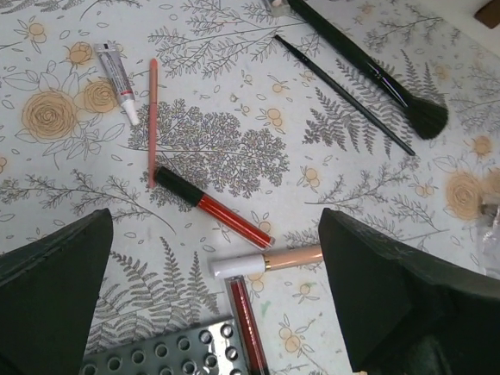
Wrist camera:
> To bring the pale pink stick seen at [153, 62] and the gripper together by moving only the pale pink stick seen at [153, 62], which way should it go in the camera view: left or right?
Right.
> If one sentence says the pale pink stick seen at [153, 62] is not left of centre and another says the pale pink stick seen at [153, 62] is not right of centre, which sentence is correct, the second or the first?
The second.
> In the camera image, if the gripper moves a little to the right, is it moving away from or toward the small tube seen at [108, 53]?
Away from.
> If the small tube seen at [108, 53] were shoved to the left across the picture, would it head toward the edge or the middle?
The edge.
